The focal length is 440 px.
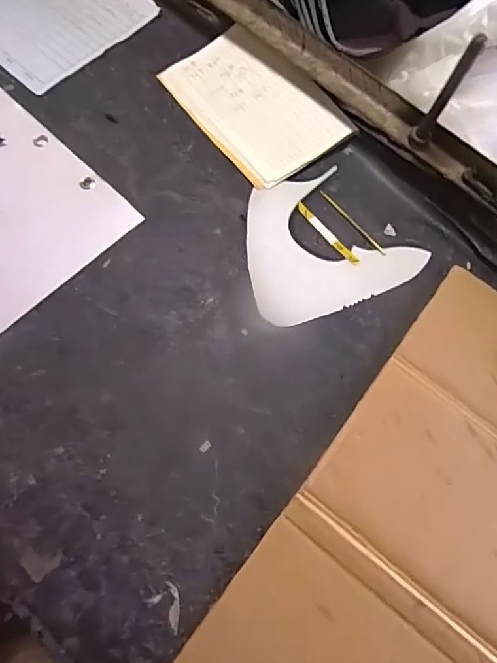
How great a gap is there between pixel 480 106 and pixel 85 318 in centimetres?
49.2

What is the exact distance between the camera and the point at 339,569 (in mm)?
359

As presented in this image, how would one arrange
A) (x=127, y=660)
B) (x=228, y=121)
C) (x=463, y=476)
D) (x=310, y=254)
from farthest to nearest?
(x=228, y=121), (x=310, y=254), (x=463, y=476), (x=127, y=660)

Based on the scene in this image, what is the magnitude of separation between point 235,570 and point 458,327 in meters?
0.32

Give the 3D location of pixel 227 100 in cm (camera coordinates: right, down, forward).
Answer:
(-2.6, -28.7, 54.2)

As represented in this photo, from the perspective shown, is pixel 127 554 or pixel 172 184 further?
pixel 172 184

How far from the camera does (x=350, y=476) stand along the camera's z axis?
1.261 feet

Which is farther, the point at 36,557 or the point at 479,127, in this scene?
the point at 479,127

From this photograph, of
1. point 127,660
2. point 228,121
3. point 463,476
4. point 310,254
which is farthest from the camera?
point 228,121

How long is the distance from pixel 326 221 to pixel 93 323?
0.896 feet

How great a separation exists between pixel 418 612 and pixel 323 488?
120 millimetres

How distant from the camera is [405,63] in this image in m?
0.54

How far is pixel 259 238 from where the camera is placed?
1.541 feet

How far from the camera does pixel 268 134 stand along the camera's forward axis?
1.703 ft

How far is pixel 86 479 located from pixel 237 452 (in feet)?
0.43

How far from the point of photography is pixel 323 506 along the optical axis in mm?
373

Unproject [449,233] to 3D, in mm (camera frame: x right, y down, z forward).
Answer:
(231, -112, 501)

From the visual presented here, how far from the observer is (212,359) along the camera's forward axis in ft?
1.38

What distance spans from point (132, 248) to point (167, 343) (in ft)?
0.37

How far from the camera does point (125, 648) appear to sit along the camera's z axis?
34.1 centimetres

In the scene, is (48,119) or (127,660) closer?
(127,660)

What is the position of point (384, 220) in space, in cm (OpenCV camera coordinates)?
(15.4, -12.7, 49.6)

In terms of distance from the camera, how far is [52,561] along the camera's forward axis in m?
0.35
